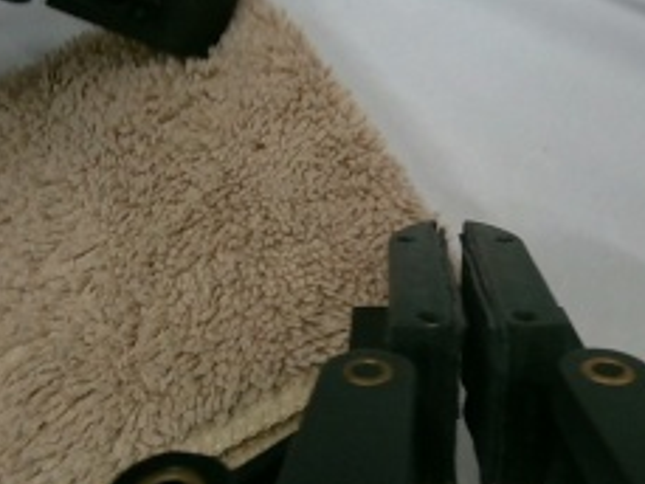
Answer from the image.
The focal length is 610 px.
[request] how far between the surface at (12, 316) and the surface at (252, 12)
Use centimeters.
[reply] 9.9 centimeters
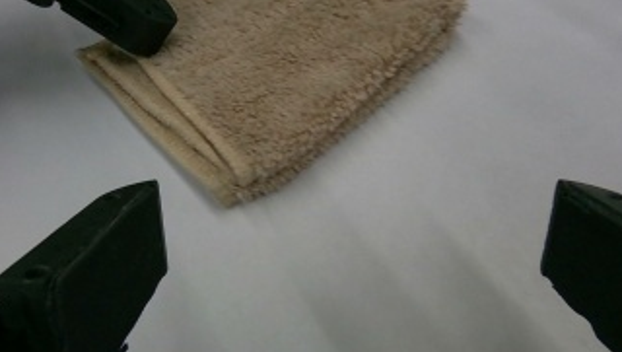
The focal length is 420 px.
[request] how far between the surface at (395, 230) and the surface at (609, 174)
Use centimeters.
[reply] 7.5 centimeters
